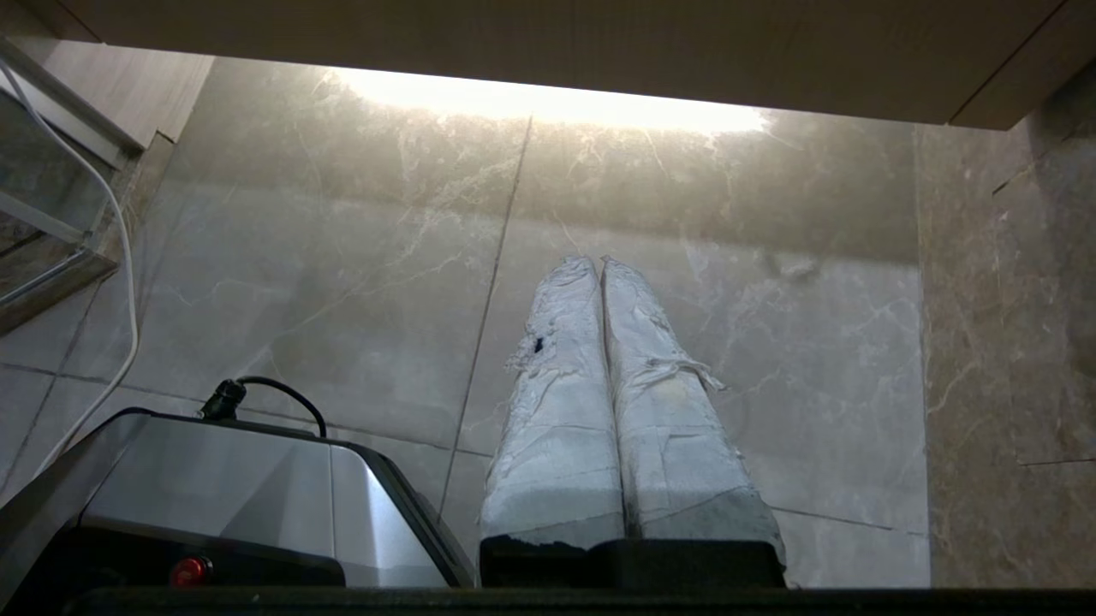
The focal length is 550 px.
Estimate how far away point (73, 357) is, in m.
0.761
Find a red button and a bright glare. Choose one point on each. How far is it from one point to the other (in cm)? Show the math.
Red button: at (188, 571), depth: about 43.8 cm
Bright glare: at (492, 99), depth: about 86.8 cm
Gap across the image: about 57.9 cm
Depth gap = 86.8 - 43.8 = 43.0 cm
Straight-line distance = sqrt(gap across the image^2 + depth gap^2) = sqrt(57.9^2 + 43.0^2) = 72.1 cm
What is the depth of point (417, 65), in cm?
63.0
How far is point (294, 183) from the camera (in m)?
0.842
